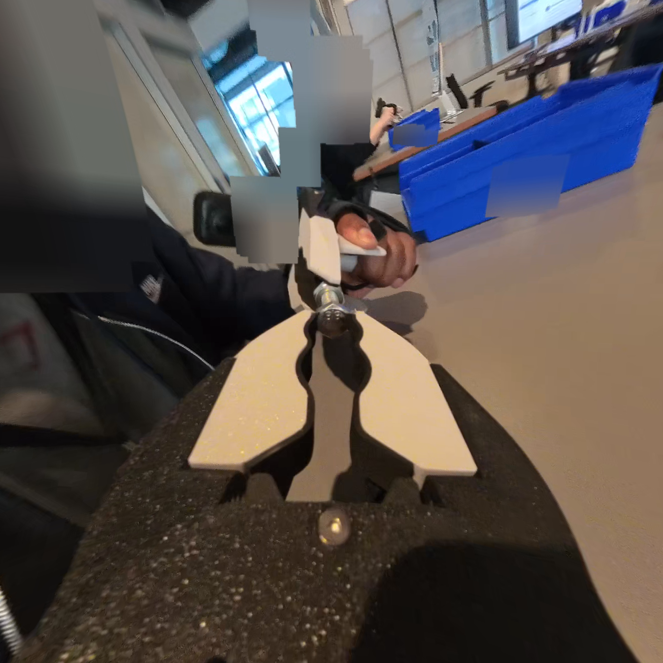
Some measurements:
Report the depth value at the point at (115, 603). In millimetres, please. ~41 mm.
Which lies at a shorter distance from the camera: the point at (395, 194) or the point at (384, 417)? The point at (384, 417).
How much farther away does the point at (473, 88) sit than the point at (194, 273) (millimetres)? ~4161 mm.
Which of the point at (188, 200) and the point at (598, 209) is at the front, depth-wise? The point at (598, 209).
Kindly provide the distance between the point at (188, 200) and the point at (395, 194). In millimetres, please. ~2116 mm.
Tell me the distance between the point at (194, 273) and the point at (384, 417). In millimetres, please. ~385 mm.
